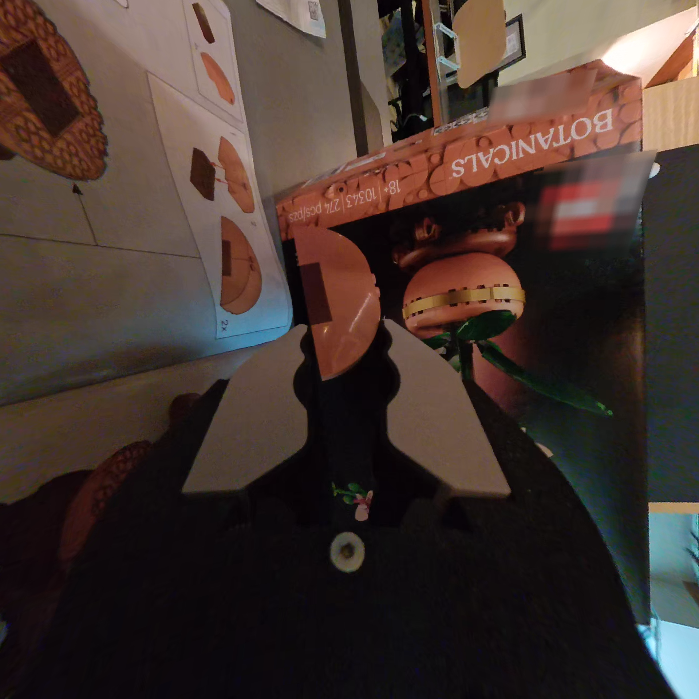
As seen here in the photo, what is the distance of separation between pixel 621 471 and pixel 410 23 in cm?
213.2

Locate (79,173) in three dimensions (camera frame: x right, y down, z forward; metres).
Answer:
(-0.091, -0.059, 0.099)

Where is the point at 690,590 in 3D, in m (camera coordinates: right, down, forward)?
(4.168, 2.948, 3.589)

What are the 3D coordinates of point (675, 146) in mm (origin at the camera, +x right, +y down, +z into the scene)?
(238, -148, 214)

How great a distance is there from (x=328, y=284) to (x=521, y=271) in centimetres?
9.8

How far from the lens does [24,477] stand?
84 mm

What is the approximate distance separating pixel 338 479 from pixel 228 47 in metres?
0.283

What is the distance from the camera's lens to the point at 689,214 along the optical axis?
0.217m

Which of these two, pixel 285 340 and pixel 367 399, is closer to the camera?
pixel 285 340

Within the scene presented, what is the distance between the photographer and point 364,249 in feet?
0.592

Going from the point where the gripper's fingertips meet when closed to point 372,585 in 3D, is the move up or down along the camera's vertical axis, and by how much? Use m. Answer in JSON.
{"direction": "down", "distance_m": 0.047}

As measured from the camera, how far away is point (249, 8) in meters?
0.189

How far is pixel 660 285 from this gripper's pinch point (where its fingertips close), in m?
0.260

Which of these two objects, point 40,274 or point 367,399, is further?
point 367,399

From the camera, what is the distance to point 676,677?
10.149 feet

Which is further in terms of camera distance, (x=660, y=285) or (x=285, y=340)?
(x=660, y=285)

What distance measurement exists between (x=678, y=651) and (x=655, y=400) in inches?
216.57

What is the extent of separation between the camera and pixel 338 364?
12.1cm

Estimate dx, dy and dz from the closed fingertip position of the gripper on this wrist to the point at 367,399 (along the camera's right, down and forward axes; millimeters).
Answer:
(13, 44, 54)

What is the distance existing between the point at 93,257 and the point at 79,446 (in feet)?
0.205

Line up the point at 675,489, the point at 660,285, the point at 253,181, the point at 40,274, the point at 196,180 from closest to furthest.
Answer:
the point at 40,274 < the point at 196,180 < the point at 253,181 < the point at 660,285 < the point at 675,489

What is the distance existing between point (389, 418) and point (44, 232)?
0.379ft

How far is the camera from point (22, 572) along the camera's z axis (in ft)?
0.270

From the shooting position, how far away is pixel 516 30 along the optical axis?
6.680 ft

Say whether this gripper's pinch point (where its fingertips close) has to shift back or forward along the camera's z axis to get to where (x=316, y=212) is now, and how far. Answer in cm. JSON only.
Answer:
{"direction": "forward", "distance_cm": 4.6}

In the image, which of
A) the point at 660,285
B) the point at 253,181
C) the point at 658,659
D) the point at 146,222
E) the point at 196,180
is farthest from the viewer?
the point at 658,659

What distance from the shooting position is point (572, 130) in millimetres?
132
